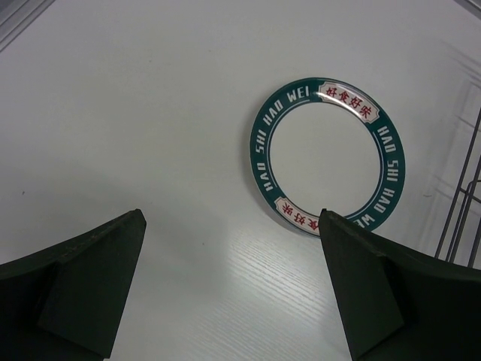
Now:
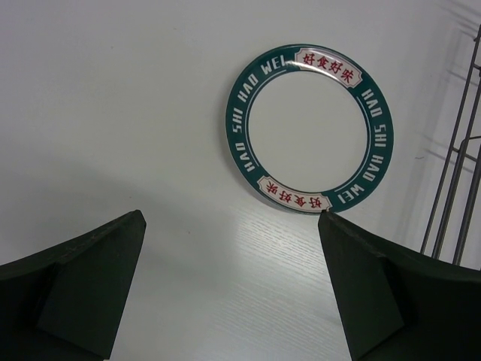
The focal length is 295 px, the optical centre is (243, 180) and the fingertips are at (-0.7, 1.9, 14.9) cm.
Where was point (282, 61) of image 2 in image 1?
[306, 91]
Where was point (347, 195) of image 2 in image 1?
[358, 223]
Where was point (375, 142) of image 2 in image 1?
[387, 176]
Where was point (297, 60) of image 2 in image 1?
[320, 92]
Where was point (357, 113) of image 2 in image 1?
[372, 147]
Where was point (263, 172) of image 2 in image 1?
[281, 193]
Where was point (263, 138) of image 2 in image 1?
[283, 160]
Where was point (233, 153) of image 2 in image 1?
[254, 172]
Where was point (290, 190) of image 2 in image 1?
[304, 213]
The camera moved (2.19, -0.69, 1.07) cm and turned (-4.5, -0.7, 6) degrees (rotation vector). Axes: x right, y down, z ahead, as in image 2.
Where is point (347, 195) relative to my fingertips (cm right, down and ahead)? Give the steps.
In image 1: (358, 223)
Lens distortion: small
Corrected for the turn = (358, 223) rotated by (4.5, 0.7, -6) degrees = (364, 187)
Parallax in x = 364 - 347 = 17 px
Pixels from centre = 364 - 243 = 121 px
Depth = (focal length * move right - pixels from centre * move ahead) / parallax = (295 * 2.19 - 121 * 1.07) / 17 = (646.05 - 129.47) / 17 = 516.58 / 17 = 30.4 cm
Right of the camera = (x - centre x) * depth / focal length = (347 - 243) * 30.4 / 295 = 10.7 cm
Down from the camera = (y - centre y) * depth / focal length = (195 - 180) * 30.4 / 295 = 1.5 cm
From the fingertips = (right, down, depth) - fingertips = (10.7, 1.5, 30.4) - (-0.7, 1.9, 14.9) = (11.4, -0.4, 15.5) cm
Between the fingers? no
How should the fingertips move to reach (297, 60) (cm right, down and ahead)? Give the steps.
In image 1: (320, 92)
Lens distortion: small
Corrected for the turn = (320, 92) rotated by (4.5, 0.7, -6) degrees = (315, 58)
Parallax in x = 315 - 297 = 18 px
Pixels from centre = 315 - 243 = 72 px
Depth = (focal length * move right - pixels from centre * move ahead) / parallax = (295 * 2.19 - 72 * 1.07) / 18 = (646.05 - 77.04) / 18 = 569.01 / 18 = 31.6 cm
Right of the camera = (x - centre x) * depth / focal length = (297 - 243) * 31.6 / 295 = 5.8 cm
Down from the camera = (y - centre y) * depth / focal length = (60 - 180) * 31.6 / 295 = -12.9 cm
From the fingertips = (right, down, depth) - fingertips = (5.8, -12.9, 31.6) - (-0.7, 1.9, 14.9) = (6.5, -14.8, 16.7) cm
Between the fingers? no
